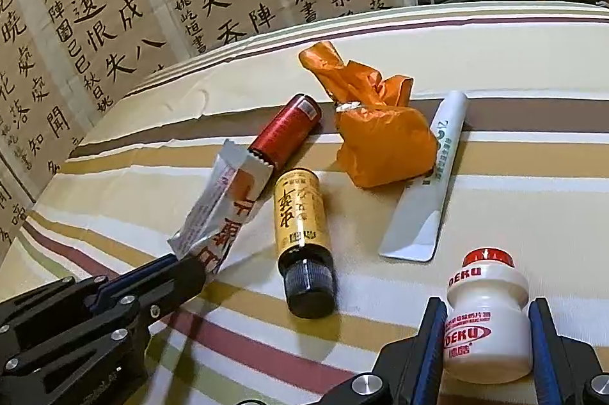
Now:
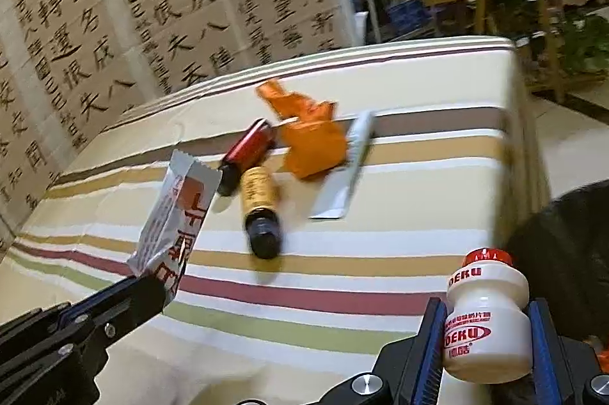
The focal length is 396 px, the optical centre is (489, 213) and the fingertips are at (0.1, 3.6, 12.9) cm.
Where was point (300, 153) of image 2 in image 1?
[365, 156]
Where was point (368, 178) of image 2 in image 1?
[466, 196]
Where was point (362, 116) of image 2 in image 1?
[450, 98]
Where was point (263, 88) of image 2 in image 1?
[309, 54]
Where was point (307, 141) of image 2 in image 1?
[377, 141]
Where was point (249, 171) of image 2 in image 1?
[284, 175]
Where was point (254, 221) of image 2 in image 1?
[293, 264]
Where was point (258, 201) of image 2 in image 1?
[299, 231]
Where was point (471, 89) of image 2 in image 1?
[589, 73]
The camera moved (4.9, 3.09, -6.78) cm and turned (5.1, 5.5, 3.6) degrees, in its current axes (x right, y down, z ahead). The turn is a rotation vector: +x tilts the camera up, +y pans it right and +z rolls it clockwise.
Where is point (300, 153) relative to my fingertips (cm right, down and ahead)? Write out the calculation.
Match in image 1: (365, 156)
Lens distortion: too large to triangulate
Depth by eye ≈ 21.8 cm
Right of the camera ≈ -11.4 cm
Down from the camera ≈ -3.6 cm
Offset = (right, down, depth) - fingertips = (-11.4, -3.6, 21.8) - (0.1, 3.6, 12.9) = (-11.5, -7.2, 8.9) cm
Would the fingertips close on that exact spot? no
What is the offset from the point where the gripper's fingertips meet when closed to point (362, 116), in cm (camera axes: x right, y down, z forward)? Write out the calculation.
Match in image 1: (450, 98)
Lens distortion: too large to triangulate
Depth by eye ≈ 26.9 cm
Right of the camera ≈ -9.1 cm
Down from the camera ≈ -7.0 cm
Offset = (right, down, depth) - fingertips = (-9.1, -7.0, 26.9) - (0.1, 3.6, 12.9) = (-9.2, -10.6, 14.0) cm
Would the fingertips close on that exact spot? no
